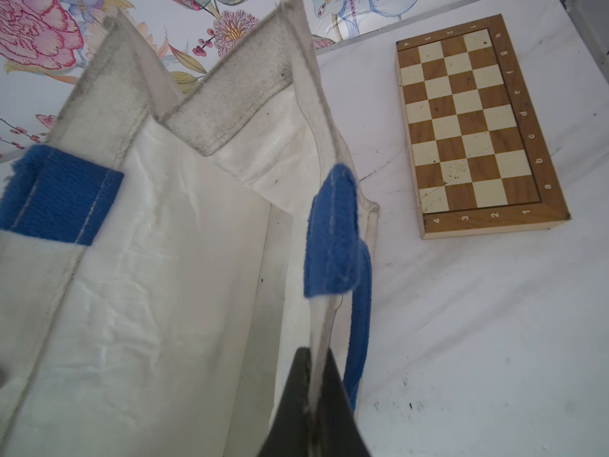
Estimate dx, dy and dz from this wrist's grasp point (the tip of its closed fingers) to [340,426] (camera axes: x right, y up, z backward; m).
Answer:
(0.006, 0.001, 0.032)

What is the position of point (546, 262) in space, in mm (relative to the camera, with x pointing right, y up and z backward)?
(238, -31, -244)

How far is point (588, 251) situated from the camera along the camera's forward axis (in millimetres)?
237

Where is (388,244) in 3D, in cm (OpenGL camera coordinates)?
(9.7, -1.6, -29.3)

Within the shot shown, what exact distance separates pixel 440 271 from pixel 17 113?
79.5cm

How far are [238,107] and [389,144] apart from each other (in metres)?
0.243

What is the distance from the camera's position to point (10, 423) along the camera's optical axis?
108 mm

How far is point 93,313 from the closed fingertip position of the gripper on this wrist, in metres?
0.109

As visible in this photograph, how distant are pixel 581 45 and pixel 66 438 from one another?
0.545 m

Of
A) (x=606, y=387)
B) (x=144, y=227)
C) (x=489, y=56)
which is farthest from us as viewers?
(x=489, y=56)

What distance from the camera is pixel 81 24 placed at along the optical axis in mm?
382

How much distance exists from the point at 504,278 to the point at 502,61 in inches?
8.84

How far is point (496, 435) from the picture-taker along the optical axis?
22.6 cm

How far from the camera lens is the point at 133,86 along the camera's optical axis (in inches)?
4.78

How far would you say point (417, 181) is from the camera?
0.271 m

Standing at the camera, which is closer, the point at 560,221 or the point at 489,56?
the point at 560,221

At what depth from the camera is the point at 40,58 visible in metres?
0.423

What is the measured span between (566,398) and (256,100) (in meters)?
0.331

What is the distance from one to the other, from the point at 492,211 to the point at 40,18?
2.101ft

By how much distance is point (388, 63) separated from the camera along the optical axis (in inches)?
13.95

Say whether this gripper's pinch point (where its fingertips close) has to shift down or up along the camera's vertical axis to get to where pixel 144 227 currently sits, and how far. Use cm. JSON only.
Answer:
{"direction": "up", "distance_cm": 4.8}

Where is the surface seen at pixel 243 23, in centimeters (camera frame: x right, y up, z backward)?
(-9.5, 29.7, -38.9)

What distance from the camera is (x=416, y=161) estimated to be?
0.276 m

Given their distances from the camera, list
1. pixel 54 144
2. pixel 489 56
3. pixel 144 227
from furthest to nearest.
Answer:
pixel 489 56, pixel 144 227, pixel 54 144

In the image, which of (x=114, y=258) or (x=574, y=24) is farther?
(x=574, y=24)

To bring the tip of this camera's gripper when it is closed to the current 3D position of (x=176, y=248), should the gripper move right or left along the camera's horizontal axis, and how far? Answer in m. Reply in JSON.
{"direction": "left", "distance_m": 0.078}
